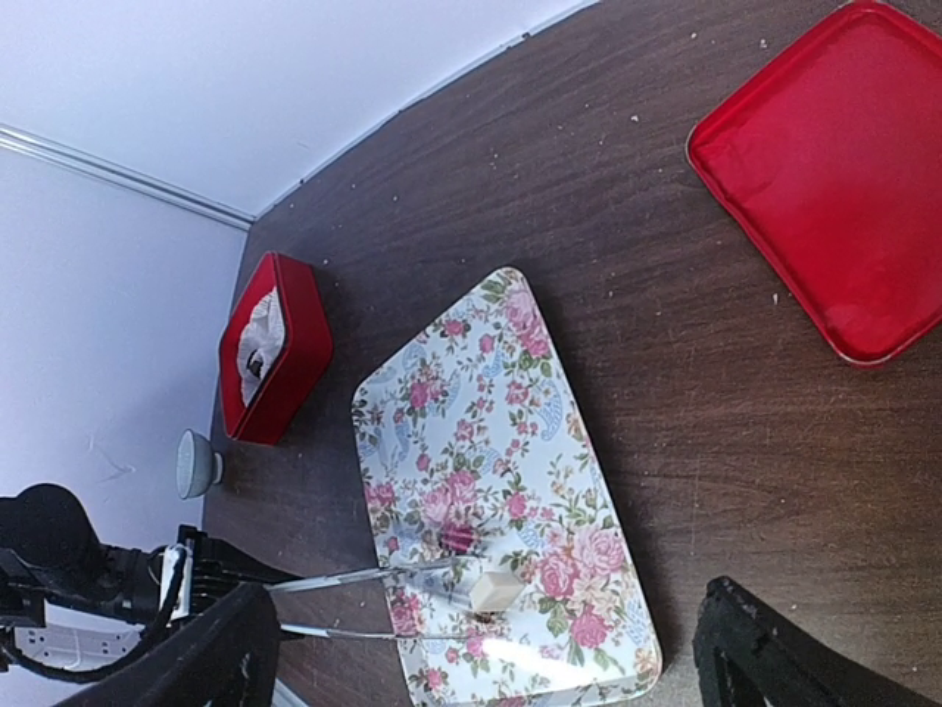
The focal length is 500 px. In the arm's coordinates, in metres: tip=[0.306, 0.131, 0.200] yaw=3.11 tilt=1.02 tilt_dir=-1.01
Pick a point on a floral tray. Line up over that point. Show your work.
Floral tray: at (479, 463)
Going straight down, the gripper lands at: (730, 551)
Error right in the picture ≈ -0.168 m
Error up in the picture ≈ 0.071 m
Picture right, in the arm's axes = (cos(yaw), sin(yaw)) = (cos(3.11), sin(3.11)) = (-1.000, 0.032)
Picture up, in the arm's axes = (-sin(yaw), cos(yaw)) = (-0.032, -1.000)
Move = error right · picture right + error up · picture up = -0.168 · (-1.000, 0.032) + 0.071 · (-0.032, -1.000) = (0.166, -0.076) m
Goal = tip + move = (0.306, 0.131) + (0.166, -0.076) = (0.472, 0.055) m
Distance to move = √(0.166² + (-0.076)²) = 0.183 m
Lined up before moving (within 0.02 m)? 0.183 ≥ 0.02, so no
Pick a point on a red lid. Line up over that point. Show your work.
Red lid: at (822, 153)
Going straight down, the gripper lands at: (730, 551)
Error right in the picture ≈ 0.104 m
Error up in the picture ≈ 0.202 m
Picture right, in the arm's axes = (cos(yaw), sin(yaw)) = (cos(3.11), sin(3.11)) = (-1.000, 0.032)
Picture up, in the arm's axes = (-sin(yaw), cos(yaw)) = (-0.032, -1.000)
Move = error right · picture right + error up · picture up = 0.104 · (-1.000, 0.032) + 0.202 · (-0.032, -1.000) = (-0.110, -0.199) m
Goal = tip + move = (0.306, 0.131) + (-0.110, -0.199) = (0.196, -0.068) m
Distance to move = √((-0.110)² + (-0.199)²) = 0.227 m
Lined up before moving (within 0.02 m)? 0.227 ≥ 0.02, so no
